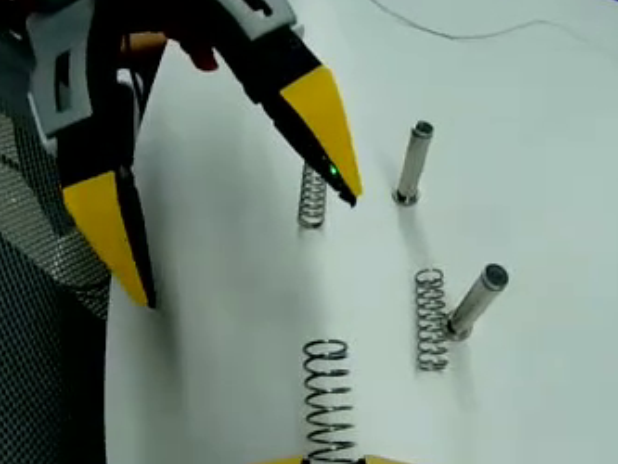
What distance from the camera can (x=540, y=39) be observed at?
0.388 meters

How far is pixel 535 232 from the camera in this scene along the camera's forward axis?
0.223 m

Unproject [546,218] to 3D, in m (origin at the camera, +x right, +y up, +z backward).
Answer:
(0.159, 0.013, -0.229)

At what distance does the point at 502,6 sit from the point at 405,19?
7.47 inches

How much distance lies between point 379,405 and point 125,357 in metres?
0.135

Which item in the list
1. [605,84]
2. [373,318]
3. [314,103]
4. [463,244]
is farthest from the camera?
[605,84]

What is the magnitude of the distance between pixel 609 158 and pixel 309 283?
28.5cm

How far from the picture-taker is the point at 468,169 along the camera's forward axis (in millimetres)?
253

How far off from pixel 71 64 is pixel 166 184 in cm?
14.3

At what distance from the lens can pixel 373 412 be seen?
16.8 cm

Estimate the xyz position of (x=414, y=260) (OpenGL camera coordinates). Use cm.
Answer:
(5.9, -1.6, -21.4)

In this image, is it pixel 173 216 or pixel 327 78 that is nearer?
pixel 327 78

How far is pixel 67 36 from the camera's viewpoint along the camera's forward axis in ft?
0.376

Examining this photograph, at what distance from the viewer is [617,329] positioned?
0.594 feet

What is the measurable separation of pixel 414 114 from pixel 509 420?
0.742 feet

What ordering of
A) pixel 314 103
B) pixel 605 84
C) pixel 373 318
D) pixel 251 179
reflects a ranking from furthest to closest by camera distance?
pixel 605 84 > pixel 251 179 > pixel 373 318 > pixel 314 103

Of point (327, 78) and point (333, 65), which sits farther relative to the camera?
point (333, 65)

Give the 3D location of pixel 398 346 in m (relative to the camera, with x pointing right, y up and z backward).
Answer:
(0.044, -0.057, -0.186)

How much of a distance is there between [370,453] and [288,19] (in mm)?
184

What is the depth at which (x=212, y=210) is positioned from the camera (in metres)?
0.239

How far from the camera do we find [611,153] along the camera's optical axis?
0.271 m

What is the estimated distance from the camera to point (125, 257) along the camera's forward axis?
0.377 feet

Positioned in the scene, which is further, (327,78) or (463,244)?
(463,244)
